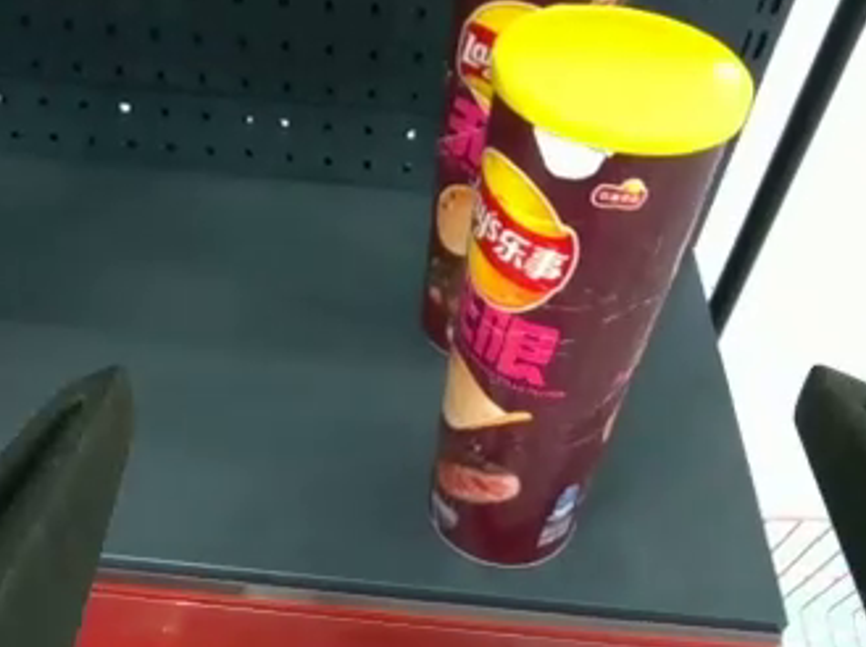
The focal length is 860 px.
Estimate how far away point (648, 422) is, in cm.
42.3
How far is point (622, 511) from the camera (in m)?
0.385
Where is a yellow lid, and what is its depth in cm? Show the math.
Position in the image: (622, 80)
Edges: (494, 59), (751, 101)
Span in the image = √((751 - 494)² + (101 - 59)²) = 260 px
True span ≈ 6.5 cm
Depth = focal length · true span / span in the image = 860 · 6.5 / 260 = 21.5 cm
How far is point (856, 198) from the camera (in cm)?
222.0
